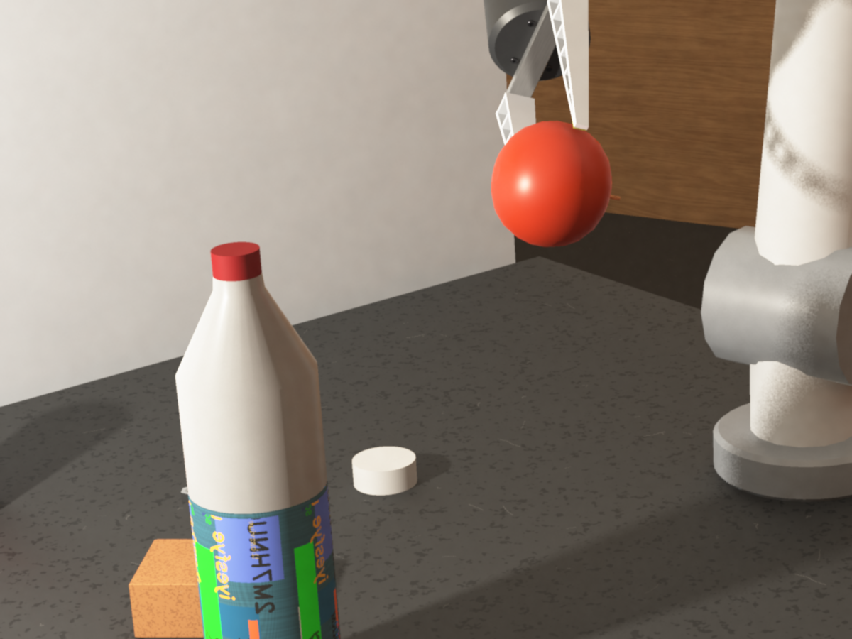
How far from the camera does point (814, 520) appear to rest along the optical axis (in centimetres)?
155.0

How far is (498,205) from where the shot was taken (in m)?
1.300

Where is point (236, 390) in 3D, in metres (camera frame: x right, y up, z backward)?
(-0.114, -0.043, -1.223)

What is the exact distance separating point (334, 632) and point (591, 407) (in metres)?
0.548

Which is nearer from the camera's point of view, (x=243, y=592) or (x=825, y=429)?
(x=243, y=592)

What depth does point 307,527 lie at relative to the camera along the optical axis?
126.5cm

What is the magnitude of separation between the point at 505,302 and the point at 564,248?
10.004ft

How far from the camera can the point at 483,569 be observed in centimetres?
150.7

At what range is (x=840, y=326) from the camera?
1528mm

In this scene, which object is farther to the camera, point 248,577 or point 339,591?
point 339,591

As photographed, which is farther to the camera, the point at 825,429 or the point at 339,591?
the point at 825,429

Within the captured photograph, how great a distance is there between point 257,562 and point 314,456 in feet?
0.243

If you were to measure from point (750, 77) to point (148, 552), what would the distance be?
3.796 m

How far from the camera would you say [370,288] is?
218.5 centimetres

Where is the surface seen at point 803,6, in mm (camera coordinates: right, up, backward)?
(283, 235, -1529)

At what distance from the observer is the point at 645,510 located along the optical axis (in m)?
1.588

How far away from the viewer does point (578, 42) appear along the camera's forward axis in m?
1.330

